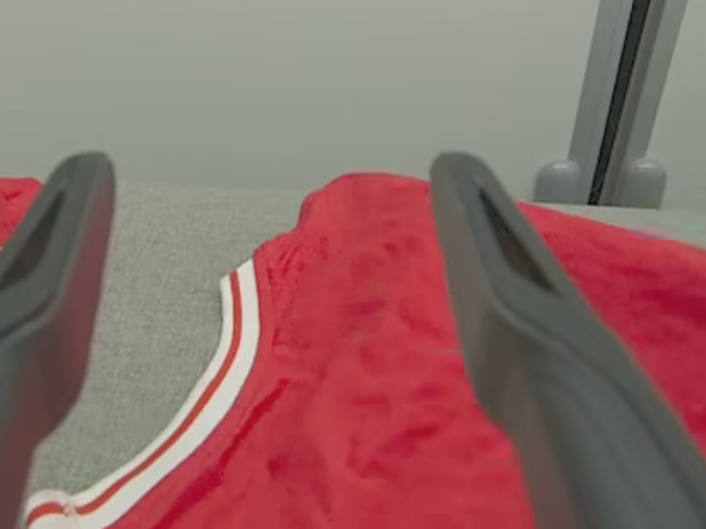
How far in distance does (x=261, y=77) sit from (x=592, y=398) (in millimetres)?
675

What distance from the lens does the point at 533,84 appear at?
73.9cm

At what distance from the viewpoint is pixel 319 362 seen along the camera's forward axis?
306 mm

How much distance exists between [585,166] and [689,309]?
501mm

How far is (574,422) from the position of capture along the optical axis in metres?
0.072

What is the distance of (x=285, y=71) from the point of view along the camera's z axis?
71.6 cm

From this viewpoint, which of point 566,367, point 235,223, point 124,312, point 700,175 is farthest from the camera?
point 700,175

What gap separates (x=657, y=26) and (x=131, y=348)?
60.4 centimetres

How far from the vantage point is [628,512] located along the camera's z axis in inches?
2.57

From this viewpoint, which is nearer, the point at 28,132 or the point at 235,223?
the point at 235,223

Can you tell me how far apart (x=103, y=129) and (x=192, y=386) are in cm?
48.6

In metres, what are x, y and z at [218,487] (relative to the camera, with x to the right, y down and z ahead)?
(-0.041, 0.067, 0.258)

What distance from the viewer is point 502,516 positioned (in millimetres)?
252

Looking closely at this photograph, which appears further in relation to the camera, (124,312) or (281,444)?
(124,312)

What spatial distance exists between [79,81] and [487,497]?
0.577m

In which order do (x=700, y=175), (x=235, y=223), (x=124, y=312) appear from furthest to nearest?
(x=700, y=175) > (x=235, y=223) > (x=124, y=312)

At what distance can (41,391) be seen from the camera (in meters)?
0.078

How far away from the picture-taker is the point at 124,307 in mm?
342

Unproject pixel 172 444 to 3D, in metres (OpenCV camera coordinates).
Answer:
(-0.059, 0.059, 0.276)

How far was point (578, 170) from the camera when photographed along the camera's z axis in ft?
2.561

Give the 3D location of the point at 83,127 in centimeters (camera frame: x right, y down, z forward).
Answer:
(-24.2, -12.3, 72.9)

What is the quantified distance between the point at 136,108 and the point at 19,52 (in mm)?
111

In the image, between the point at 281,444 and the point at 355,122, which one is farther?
the point at 355,122
